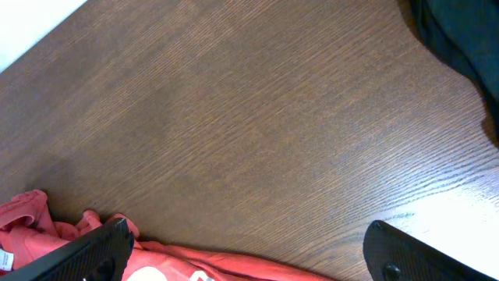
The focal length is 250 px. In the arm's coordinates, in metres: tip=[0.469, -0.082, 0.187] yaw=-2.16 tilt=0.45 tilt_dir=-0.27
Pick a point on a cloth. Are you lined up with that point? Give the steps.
Cloth: pixel (33, 235)
Going straight down, the gripper lands at: (273, 171)
Offset right in the image ≈ -0.269 m
Offset up in the image ≈ -0.076 m
Image right, in the arm's axes = (cos(yaw), sin(yaw)) = (cos(-2.16), sin(-2.16)) = (-0.556, -0.831)
Image up, in the arm's axes = (-sin(yaw), cos(yaw)) = (0.831, -0.556)
Move = offset right × image right + offset up × image up = -0.269 × (-0.556, -0.831) + (-0.076) × (0.831, -0.556) = (0.086, 0.266) m
New position = tip + move = (0.469, -0.082) + (0.086, 0.266) = (0.555, 0.184) m
Length of the move = √(0.086² + 0.266²) = 0.280 m
Lined up (within 0.02 m)? 0.280 ≥ 0.02, so no
